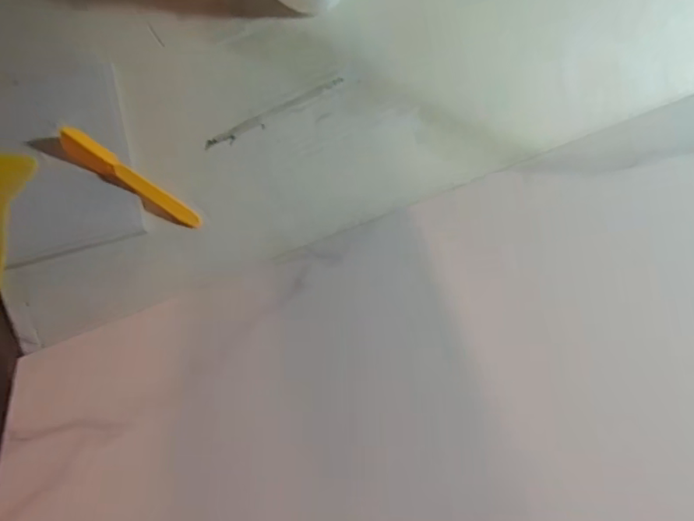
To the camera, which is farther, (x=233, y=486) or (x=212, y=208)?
(x=212, y=208)

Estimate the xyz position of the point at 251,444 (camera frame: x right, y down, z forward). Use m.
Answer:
(-0.057, 0.109, 0.354)

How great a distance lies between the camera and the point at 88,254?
431 millimetres

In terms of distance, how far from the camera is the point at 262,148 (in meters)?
0.464

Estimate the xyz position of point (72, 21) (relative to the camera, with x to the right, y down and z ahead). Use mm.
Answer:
(-234, -204, 488)

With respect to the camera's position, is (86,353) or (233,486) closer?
(233,486)

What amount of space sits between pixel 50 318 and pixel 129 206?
0.100m

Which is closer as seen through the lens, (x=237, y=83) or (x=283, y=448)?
(x=283, y=448)

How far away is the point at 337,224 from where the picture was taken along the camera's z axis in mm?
443

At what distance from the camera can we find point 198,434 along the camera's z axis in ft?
1.149

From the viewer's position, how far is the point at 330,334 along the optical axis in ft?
1.262

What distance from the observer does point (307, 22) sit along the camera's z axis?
0.496 metres

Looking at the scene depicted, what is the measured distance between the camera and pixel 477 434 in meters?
0.372

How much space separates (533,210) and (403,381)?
0.148m

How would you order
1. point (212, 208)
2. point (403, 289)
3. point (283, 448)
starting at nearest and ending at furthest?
point (283, 448) → point (403, 289) → point (212, 208)

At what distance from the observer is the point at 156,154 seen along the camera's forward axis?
1.490 feet

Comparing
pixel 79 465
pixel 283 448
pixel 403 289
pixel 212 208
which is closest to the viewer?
pixel 79 465

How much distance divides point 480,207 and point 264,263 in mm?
156

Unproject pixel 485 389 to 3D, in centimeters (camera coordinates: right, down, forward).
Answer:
(8.4, 7.9, 38.0)

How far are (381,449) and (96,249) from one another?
0.248 meters

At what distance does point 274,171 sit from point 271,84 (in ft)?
0.256

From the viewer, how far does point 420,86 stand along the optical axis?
482 mm

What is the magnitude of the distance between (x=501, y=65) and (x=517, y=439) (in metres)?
0.287
